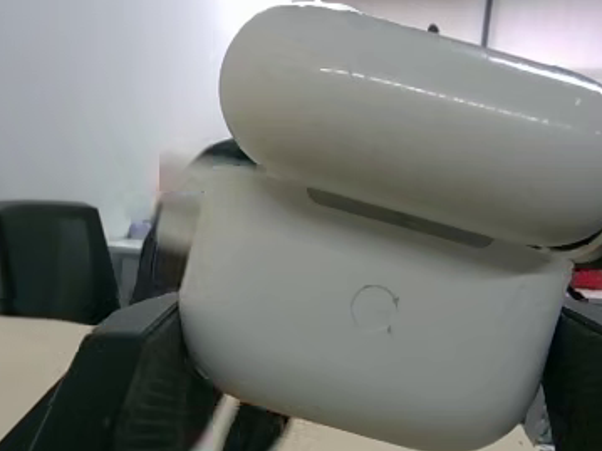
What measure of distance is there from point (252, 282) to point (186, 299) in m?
0.01

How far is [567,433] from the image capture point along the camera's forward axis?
0.08 metres

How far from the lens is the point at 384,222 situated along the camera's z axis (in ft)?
0.29

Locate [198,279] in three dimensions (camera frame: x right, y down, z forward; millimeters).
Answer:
(-14, 7, 91)

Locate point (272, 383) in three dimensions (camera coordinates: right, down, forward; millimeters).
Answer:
(-4, 21, 88)

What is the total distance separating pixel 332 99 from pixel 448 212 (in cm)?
1.9

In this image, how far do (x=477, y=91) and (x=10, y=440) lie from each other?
0.06 m

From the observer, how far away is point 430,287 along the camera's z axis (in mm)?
86

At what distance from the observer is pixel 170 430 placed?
0.08 metres

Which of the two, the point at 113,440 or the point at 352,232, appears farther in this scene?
the point at 352,232

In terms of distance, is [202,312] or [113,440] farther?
[202,312]

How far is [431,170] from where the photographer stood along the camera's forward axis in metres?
0.08

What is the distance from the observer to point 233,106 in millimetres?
80

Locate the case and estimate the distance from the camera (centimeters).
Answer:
(398, 289), 8.7 centimeters

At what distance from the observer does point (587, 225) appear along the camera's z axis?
0.08m

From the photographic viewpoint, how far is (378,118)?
0.250 ft
